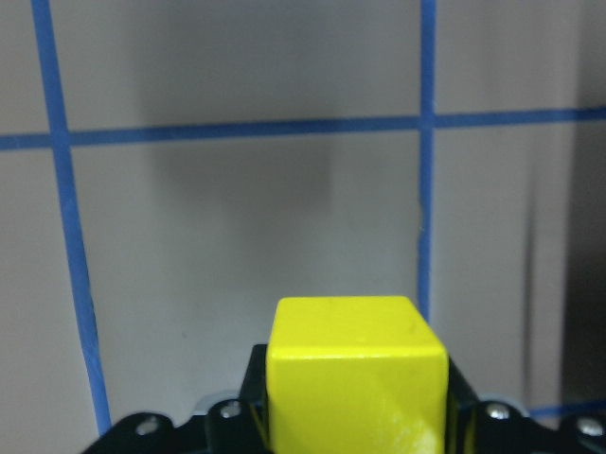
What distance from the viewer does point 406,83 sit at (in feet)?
0.957

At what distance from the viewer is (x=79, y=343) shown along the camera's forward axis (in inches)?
12.02

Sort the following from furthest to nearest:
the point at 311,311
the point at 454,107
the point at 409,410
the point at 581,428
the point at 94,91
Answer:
the point at 454,107
the point at 94,91
the point at 311,311
the point at 409,410
the point at 581,428

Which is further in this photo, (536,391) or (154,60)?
(536,391)

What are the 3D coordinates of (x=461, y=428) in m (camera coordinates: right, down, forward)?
(0.041, 0.055, 0.120)

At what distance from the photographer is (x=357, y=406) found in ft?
0.404

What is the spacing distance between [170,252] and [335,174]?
123 millimetres

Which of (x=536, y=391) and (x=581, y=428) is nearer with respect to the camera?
(x=581, y=428)

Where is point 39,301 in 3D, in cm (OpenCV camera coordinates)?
(-18.2, 5.1, 29.5)

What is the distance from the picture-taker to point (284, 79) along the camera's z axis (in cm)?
28.2

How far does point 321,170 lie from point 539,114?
160 mm

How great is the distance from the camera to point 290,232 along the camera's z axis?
308 mm

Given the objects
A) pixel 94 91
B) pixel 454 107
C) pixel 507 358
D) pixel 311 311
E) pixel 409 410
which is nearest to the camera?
pixel 409 410

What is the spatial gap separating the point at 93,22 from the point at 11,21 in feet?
0.153

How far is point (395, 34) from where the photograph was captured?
0.284 m

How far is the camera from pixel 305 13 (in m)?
0.275

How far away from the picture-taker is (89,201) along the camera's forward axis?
28.2 cm

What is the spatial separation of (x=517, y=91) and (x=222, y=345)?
0.274 meters

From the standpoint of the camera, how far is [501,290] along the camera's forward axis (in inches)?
13.28

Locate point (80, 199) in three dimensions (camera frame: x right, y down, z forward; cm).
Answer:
(-14.6, -1.7, 28.1)

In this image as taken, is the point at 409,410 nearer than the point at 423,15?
Yes

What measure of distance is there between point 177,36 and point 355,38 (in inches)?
4.34

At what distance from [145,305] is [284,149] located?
14.4cm
